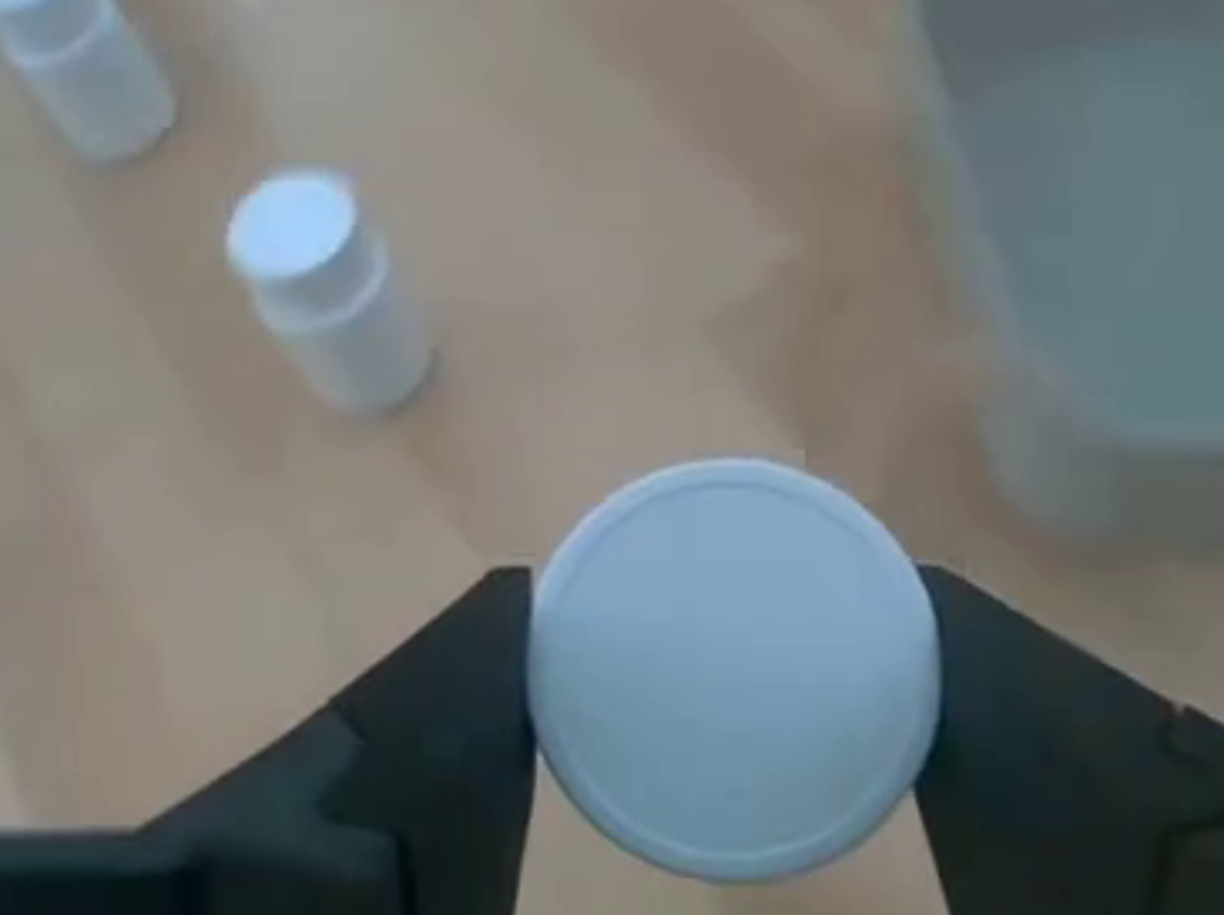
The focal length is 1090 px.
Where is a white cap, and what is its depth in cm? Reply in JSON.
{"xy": [736, 641], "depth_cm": 9.2}
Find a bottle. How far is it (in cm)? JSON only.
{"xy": [303, 249], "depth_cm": 28.4}
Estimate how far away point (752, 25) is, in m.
0.396
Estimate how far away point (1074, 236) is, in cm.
33.4
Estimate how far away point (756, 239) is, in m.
0.352
